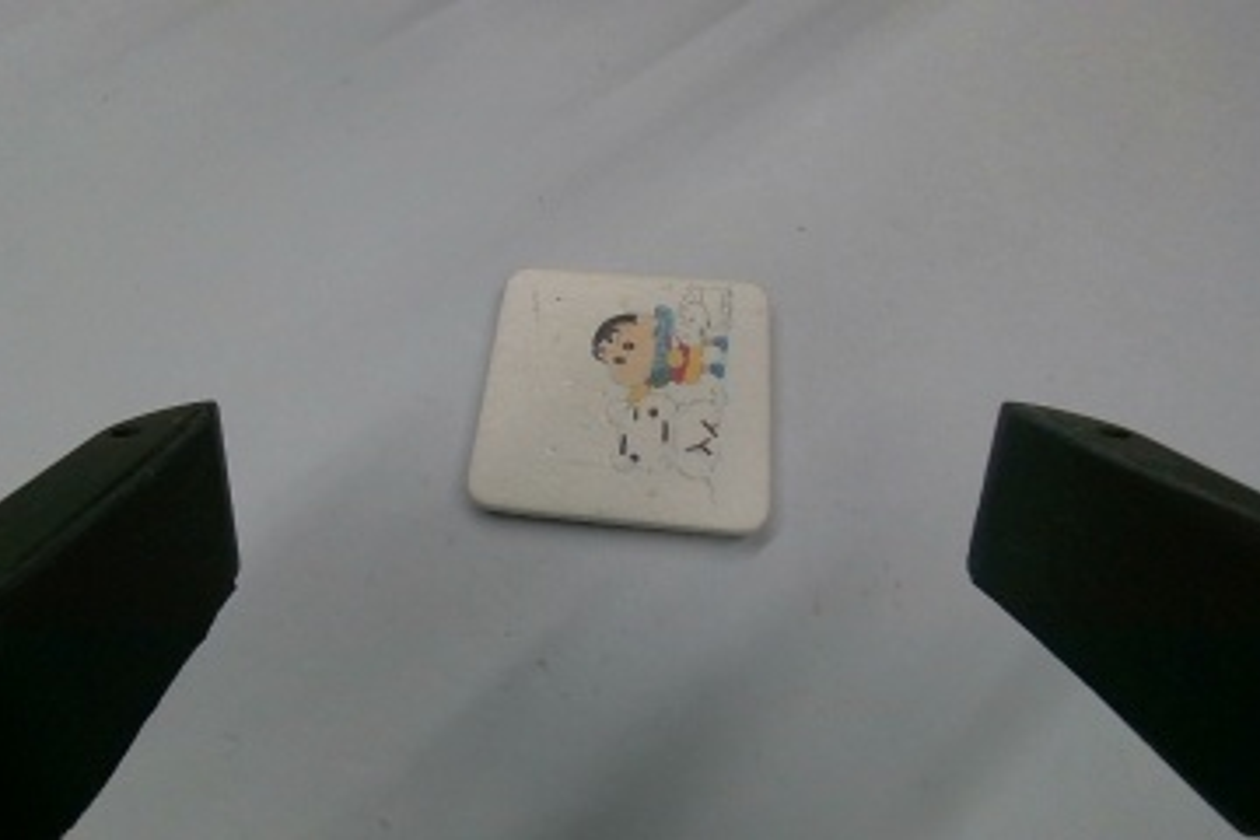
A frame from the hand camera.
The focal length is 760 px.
Query: gripper aperture needed for the square white card in cm?
Result: 5.9 cm.
